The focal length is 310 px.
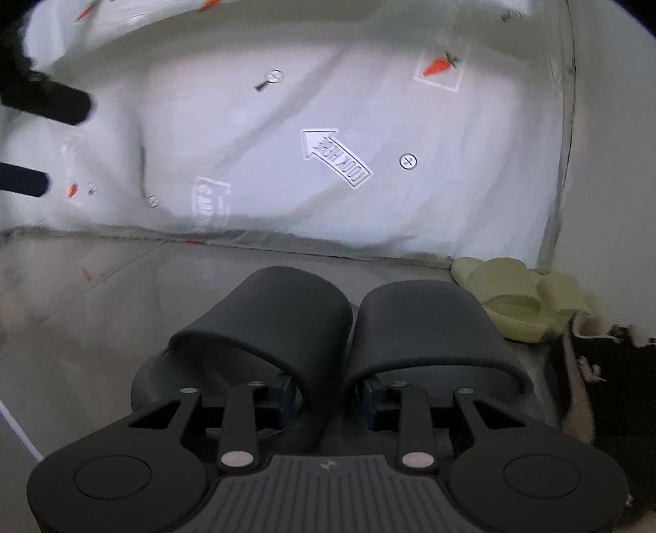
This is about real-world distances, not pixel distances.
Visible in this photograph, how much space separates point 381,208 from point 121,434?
20.56 inches

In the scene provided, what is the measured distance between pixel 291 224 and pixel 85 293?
1.254ft

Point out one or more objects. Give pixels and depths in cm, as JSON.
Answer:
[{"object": "grey tiled floor", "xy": [102, 295], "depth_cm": 34.6}, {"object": "white bed sheet", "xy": [369, 123], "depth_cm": 45.6}]

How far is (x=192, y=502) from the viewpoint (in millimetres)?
41

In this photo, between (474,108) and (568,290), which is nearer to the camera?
(568,290)

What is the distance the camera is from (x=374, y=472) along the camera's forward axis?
0.053m

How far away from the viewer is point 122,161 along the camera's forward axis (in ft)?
1.736

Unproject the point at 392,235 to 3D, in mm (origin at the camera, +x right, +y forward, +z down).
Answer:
(116, 539, -105)

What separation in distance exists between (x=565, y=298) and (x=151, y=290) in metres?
0.591

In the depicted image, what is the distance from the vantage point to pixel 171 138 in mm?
505

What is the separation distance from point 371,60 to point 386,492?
557 mm

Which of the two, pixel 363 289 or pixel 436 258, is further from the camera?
pixel 436 258

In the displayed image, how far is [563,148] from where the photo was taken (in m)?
0.395

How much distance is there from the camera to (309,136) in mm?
480

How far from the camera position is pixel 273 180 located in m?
0.528

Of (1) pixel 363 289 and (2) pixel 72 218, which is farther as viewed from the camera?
(2) pixel 72 218

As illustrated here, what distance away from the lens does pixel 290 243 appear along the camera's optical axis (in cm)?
56.4

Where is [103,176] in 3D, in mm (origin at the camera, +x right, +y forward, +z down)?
(-533, 542, -277)
